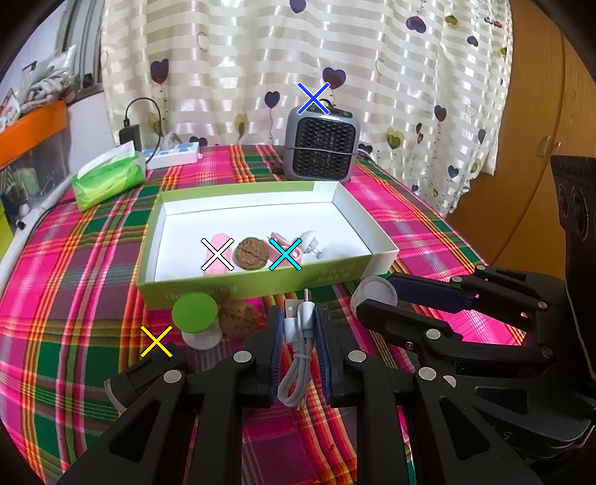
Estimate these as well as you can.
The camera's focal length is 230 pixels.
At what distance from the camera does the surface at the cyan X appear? 22.4 centimeters
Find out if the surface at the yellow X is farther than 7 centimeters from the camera yes
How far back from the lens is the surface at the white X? 19.1 centimeters
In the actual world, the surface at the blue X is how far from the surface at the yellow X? 60.1 centimeters
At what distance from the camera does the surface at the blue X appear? 49.4 centimeters
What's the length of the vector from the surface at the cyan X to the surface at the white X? 6.6 centimeters
